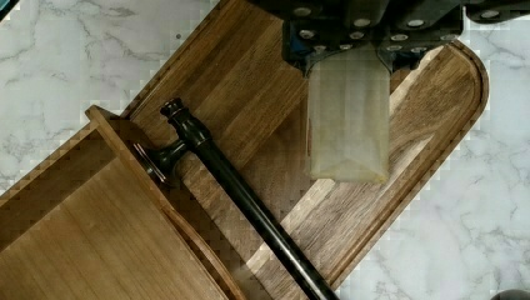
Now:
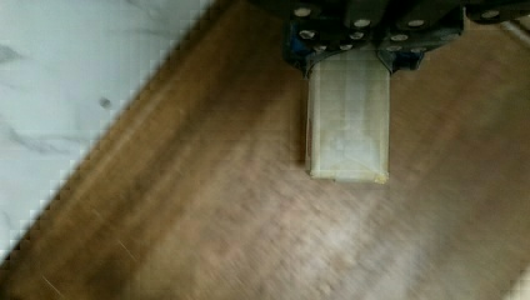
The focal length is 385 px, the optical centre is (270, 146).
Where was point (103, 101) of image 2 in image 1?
[178, 36]
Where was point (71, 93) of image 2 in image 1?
[161, 31]
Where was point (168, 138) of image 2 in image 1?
[211, 50]
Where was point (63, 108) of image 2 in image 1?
[156, 39]
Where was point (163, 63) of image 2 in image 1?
[209, 14]
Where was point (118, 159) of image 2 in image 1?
[187, 60]
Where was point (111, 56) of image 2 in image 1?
[182, 13]
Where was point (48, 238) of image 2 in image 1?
[152, 98]
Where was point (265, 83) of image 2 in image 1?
[260, 23]
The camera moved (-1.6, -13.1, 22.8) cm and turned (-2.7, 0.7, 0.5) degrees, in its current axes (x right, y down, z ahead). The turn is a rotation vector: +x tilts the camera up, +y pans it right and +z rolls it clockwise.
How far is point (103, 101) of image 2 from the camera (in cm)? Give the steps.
Same point in image 1: (178, 36)
Lens distortion: small
Corrected for the turn = (178, 36) rotated by (2.7, -0.7, -0.5) degrees = (171, 17)
Disparity in y = 17 - 101 = -84 px
Pixels from centre = 17 - 146 = -129 px
Depth = (focal length · move down - pixels from centre · move ahead) / disparity = (385 · (-13.1) - (-129) · 22.8) / (-84) = (-5043.5 - (-2941.2)) / (-84) = -2102.3 / (-84) = 25.0 cm
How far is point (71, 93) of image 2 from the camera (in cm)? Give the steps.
Same point in image 1: (161, 31)
Lens distortion: small
Corrected for the turn = (161, 31) rotated by (2.7, -0.7, -0.5) degrees = (153, 11)
Disparity in x = 153 - 71 = 82 px
Pixels from centre = 153 - 270 = -117 px
Depth = (focal length · move right - pixels from centre · move ahead) / disparity = (385 · (-1.6) - (-117) · 22.8) / 82 = (-616 - (-2667.6)) / 82 = 2051.6 / 82 = 25.0 cm
